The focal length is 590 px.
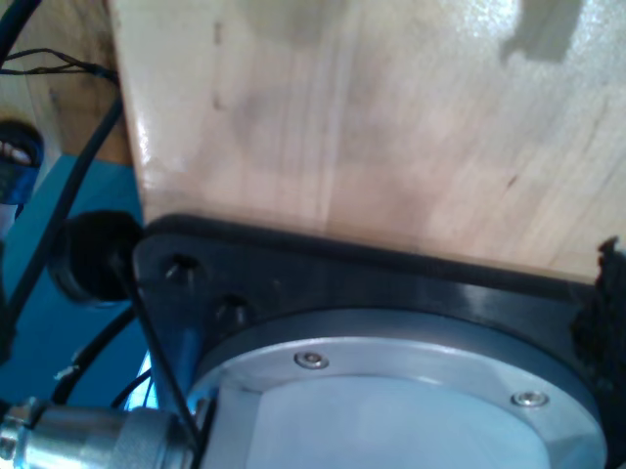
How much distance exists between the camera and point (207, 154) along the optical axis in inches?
4.75

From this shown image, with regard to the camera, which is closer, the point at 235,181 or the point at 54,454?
the point at 235,181

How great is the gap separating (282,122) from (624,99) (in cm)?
5.9

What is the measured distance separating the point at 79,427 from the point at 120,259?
44 millimetres

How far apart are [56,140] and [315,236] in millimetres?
838

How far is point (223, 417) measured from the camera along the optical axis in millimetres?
152

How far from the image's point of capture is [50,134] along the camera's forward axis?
86.7cm

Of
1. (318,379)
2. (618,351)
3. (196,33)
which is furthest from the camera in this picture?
(318,379)

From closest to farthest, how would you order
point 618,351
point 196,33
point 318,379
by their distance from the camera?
1. point 196,33
2. point 618,351
3. point 318,379

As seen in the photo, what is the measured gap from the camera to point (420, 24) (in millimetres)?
95

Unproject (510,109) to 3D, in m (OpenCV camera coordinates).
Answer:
(0.035, -0.022, 0.104)

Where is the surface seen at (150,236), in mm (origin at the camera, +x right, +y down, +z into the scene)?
(-36, 0, 136)

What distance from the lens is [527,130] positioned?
0.350 feet

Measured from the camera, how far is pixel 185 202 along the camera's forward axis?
13.2 cm

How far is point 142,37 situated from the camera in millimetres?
103

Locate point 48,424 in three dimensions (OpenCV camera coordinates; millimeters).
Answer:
(-66, 47, 152)

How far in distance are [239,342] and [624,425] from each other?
11.3cm

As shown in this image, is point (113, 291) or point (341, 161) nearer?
point (341, 161)

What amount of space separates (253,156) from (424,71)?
38 millimetres

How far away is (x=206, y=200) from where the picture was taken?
0.131 metres

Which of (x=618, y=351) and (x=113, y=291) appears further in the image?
(x=113, y=291)

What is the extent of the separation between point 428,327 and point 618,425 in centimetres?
7.9

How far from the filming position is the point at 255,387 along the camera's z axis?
0.156 meters
